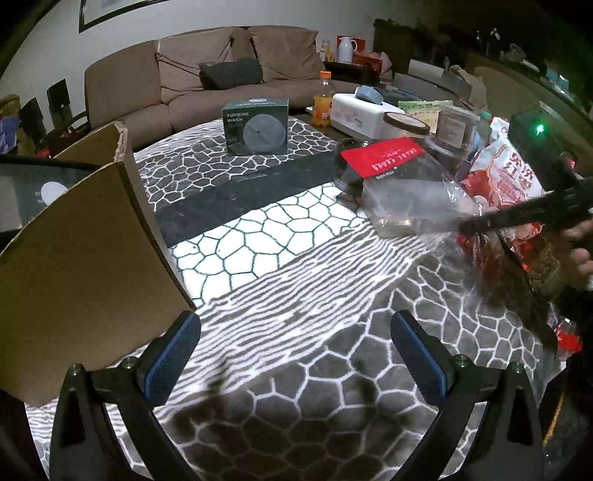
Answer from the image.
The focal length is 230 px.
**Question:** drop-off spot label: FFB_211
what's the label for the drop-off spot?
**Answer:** FFB_211

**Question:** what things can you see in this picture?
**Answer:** a couch, cardboard box, patterned cloth, small dark box, plastic bags, bottle, gripper fingers

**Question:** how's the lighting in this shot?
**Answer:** dim and uneven, with dark corners

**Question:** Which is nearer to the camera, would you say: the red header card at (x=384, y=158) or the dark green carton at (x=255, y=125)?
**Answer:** red header card

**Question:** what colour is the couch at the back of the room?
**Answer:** brown

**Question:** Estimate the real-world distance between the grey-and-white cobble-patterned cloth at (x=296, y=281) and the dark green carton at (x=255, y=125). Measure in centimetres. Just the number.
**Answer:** 29.4

